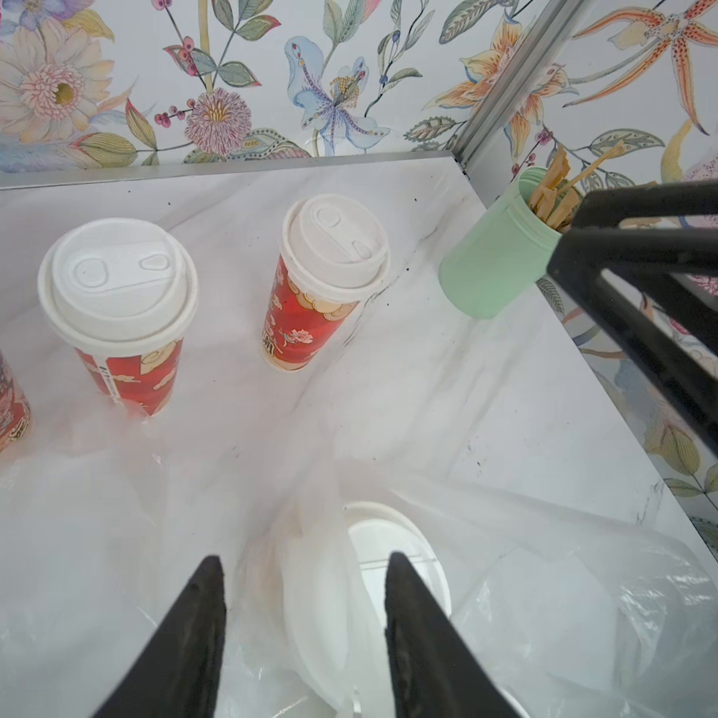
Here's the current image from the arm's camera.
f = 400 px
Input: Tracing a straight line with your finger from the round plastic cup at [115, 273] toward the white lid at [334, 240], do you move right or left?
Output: right
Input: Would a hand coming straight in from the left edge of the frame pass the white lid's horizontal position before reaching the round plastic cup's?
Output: no
